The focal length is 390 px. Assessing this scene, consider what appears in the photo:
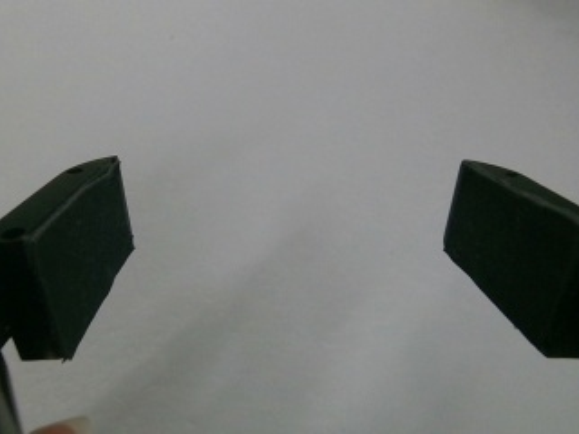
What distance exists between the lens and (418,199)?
0.197 metres

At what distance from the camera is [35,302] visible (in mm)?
65

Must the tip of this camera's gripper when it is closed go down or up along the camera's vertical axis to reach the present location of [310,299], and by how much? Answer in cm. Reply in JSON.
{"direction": "down", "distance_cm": 3.8}

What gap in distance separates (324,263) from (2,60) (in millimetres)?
203

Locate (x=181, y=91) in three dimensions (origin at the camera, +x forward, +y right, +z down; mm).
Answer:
(211, -59, -69)

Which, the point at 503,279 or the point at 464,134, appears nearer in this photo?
the point at 503,279

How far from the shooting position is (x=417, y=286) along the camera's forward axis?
170 millimetres

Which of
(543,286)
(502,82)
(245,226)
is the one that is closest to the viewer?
(543,286)

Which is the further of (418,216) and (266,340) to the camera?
(418,216)

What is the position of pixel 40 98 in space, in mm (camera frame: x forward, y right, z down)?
(192, -127, -61)

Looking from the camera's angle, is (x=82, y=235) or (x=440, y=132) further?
(x=440, y=132)

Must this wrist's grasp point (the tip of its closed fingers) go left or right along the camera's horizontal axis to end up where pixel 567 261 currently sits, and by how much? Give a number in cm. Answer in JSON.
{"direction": "right", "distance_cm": 4.9}

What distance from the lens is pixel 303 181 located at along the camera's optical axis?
0.191m

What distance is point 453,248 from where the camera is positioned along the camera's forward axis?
0.099m

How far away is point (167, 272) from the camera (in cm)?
15.5

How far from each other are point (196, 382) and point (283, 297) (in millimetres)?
45

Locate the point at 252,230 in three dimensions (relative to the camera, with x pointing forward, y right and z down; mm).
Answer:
(172, -16, 6)

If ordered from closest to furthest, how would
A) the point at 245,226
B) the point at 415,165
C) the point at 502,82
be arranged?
the point at 245,226
the point at 415,165
the point at 502,82

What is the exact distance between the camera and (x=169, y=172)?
181mm

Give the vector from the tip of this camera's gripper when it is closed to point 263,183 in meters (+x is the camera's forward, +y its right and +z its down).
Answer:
(0.079, -0.011, -0.011)

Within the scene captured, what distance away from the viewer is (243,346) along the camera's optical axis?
0.474ft

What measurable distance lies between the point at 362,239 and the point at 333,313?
3.9cm

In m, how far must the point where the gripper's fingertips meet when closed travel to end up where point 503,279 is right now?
0.055

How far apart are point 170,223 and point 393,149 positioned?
0.122 meters

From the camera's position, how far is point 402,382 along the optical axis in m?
0.147

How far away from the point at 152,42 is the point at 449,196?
7.44 inches

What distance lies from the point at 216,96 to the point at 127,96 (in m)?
0.047
